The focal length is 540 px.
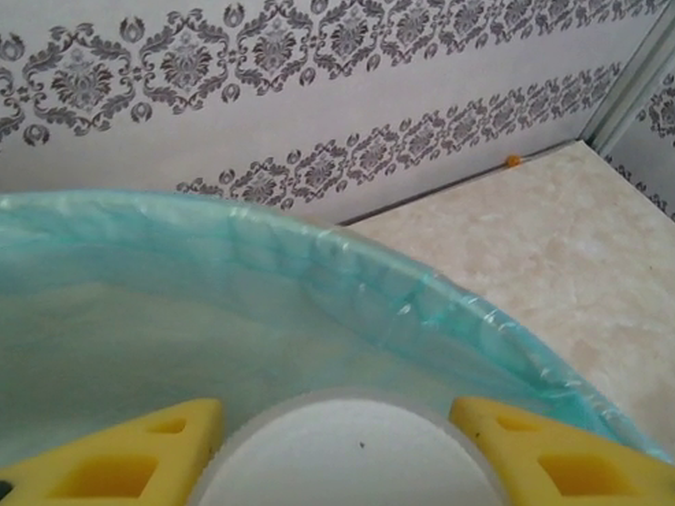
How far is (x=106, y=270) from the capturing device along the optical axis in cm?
13.8

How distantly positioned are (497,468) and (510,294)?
474 millimetres

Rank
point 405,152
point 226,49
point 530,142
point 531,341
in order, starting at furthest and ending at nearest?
point 530,142 → point 405,152 → point 226,49 → point 531,341

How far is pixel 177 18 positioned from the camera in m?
0.292

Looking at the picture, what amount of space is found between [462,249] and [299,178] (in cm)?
18.8

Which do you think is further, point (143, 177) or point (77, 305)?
point (143, 177)

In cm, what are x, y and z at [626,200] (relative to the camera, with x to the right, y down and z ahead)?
(34.9, -6.4, 64.6)

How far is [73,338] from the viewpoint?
15.4cm

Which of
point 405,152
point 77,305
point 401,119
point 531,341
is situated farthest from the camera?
point 405,152

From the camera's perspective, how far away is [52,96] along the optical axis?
28.6 centimetres

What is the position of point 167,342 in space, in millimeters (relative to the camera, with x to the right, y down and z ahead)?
(-51, 27, 162)

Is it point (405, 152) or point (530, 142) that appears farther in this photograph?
point (530, 142)

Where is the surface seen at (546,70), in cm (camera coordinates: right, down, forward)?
(22.2, -19.4, 56.1)

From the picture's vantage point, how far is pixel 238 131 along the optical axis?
38.3 centimetres

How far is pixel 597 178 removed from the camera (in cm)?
66.2

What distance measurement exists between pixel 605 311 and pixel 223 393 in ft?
1.530

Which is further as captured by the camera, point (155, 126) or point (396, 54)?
point (396, 54)

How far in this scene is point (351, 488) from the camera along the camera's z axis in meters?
0.067

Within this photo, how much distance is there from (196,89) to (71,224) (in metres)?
0.231

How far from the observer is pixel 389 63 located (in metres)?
0.418

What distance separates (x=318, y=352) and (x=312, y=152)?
320 mm

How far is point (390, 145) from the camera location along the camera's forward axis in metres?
0.505
